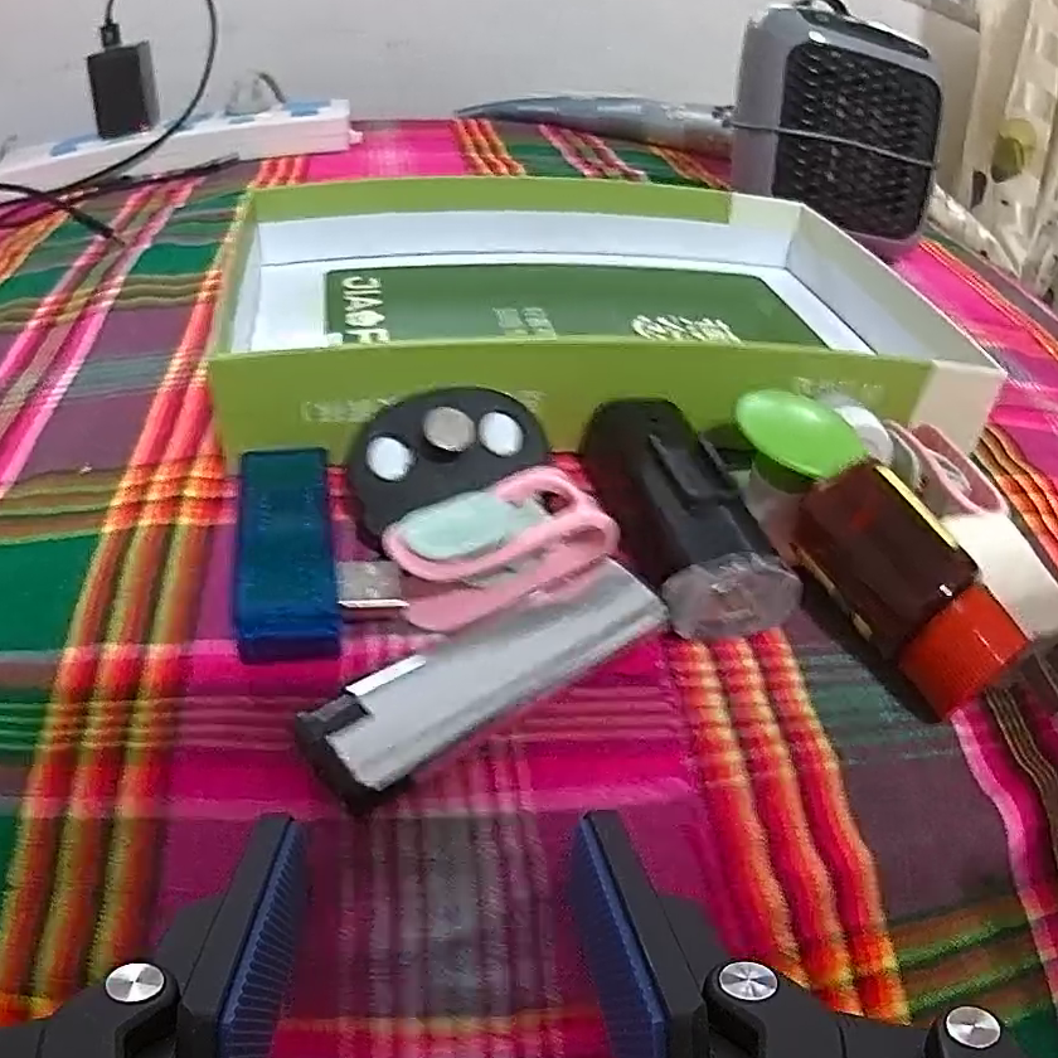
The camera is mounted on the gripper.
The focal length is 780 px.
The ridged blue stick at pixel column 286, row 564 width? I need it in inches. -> 0.8
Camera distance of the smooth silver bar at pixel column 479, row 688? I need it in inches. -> 5.6
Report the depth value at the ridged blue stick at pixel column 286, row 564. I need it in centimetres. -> 15.3
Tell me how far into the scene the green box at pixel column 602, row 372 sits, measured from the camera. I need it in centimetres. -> 18.1
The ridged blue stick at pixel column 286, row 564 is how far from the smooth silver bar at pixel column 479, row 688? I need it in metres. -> 0.046
